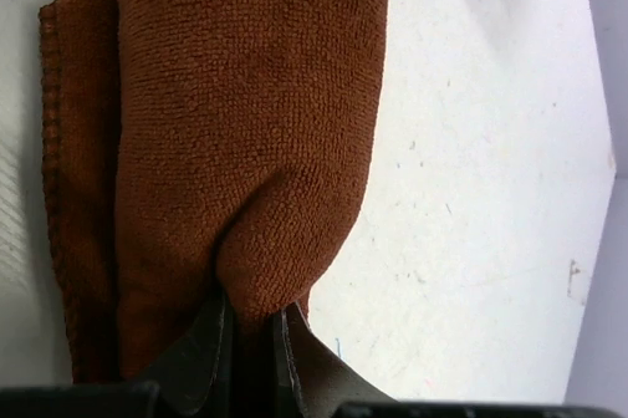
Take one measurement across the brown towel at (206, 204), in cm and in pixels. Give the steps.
Physical size ~ 9.0 cm
Opposite edges: (46, 204), (360, 204)
Size in the image = 360 - 46 = 314 px
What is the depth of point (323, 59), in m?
0.129
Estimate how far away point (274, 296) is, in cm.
12.7
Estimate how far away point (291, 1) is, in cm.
12.4
